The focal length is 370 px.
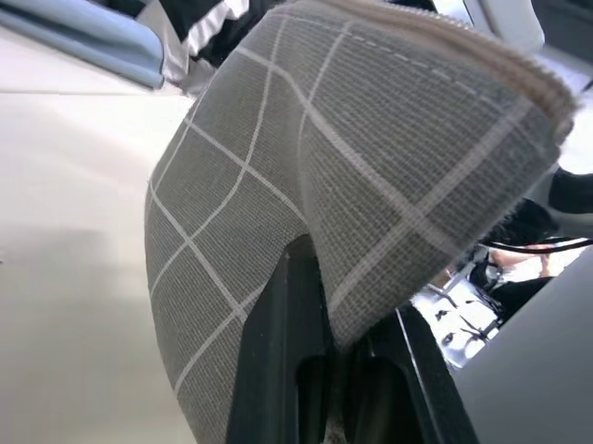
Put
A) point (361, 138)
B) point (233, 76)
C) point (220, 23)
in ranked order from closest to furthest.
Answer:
point (361, 138) → point (233, 76) → point (220, 23)

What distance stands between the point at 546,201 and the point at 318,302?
1.233ft

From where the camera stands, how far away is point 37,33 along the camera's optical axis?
47.5cm

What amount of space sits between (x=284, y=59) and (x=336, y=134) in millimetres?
51

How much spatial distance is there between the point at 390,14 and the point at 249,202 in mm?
63

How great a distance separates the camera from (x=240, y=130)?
128mm

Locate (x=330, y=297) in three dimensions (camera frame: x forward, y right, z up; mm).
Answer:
(62, 6, -13)

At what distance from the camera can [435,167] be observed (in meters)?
0.06

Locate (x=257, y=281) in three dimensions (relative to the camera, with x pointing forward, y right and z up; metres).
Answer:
(0.098, -0.010, -0.016)

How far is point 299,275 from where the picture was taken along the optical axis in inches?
2.57

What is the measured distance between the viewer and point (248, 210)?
0.11m

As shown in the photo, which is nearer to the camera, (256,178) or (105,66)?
(256,178)

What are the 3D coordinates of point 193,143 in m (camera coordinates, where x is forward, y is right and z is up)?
(0.152, -0.043, 0.033)

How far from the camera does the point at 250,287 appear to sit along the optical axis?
9.9 centimetres

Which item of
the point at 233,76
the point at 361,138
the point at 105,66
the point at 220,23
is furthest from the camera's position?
the point at 220,23

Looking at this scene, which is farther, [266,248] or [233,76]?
[233,76]

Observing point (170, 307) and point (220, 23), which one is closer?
point (170, 307)

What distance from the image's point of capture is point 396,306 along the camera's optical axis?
60mm

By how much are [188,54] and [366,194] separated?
88.3 centimetres

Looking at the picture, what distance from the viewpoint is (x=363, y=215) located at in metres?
0.06

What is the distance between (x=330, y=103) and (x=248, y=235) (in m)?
0.05

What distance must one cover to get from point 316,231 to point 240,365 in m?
0.03

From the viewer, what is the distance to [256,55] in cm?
13.0
